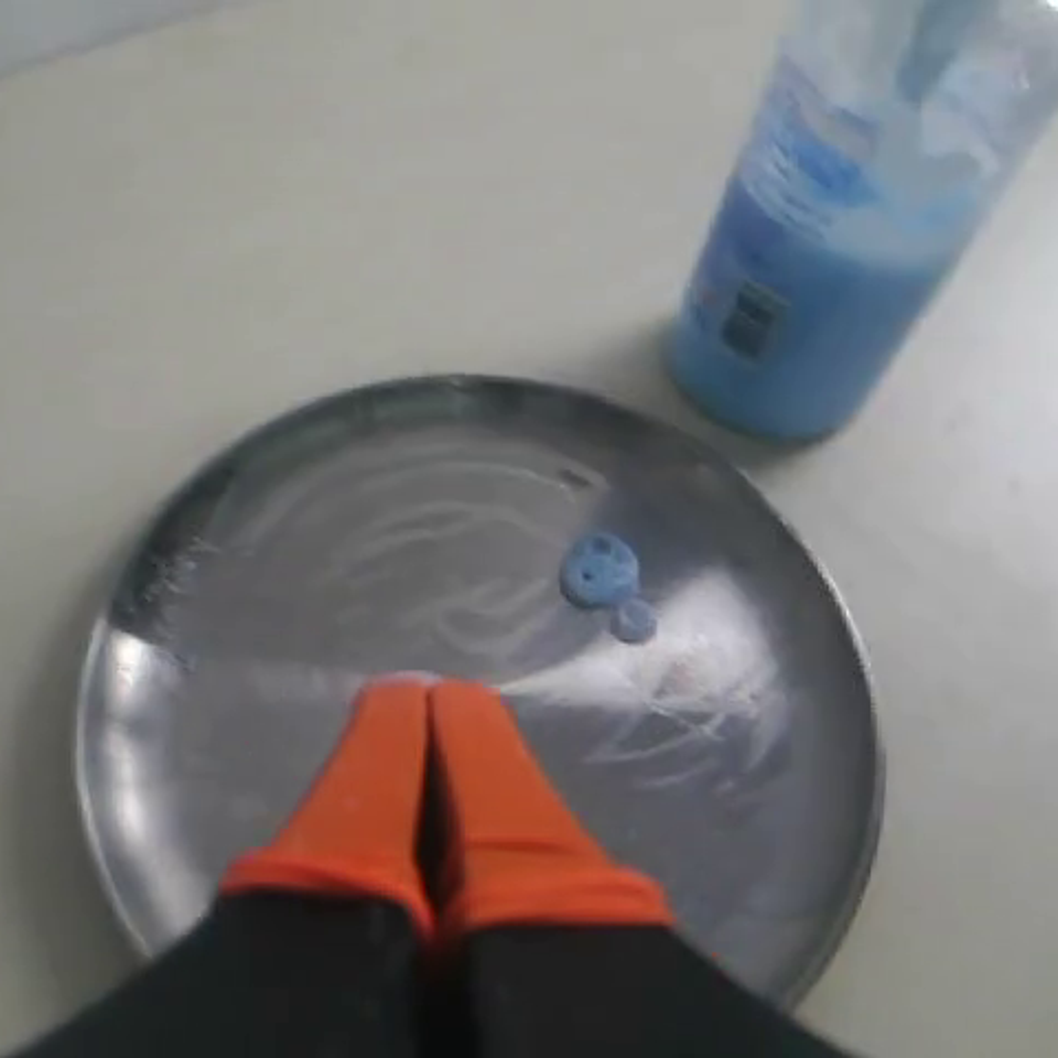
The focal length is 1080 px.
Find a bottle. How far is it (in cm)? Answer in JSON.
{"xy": [902, 111], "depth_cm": 31.9}
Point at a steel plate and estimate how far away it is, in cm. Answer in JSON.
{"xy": [389, 530], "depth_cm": 40.5}
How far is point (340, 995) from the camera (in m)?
0.064
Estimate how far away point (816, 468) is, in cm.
43.4
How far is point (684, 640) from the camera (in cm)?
38.4
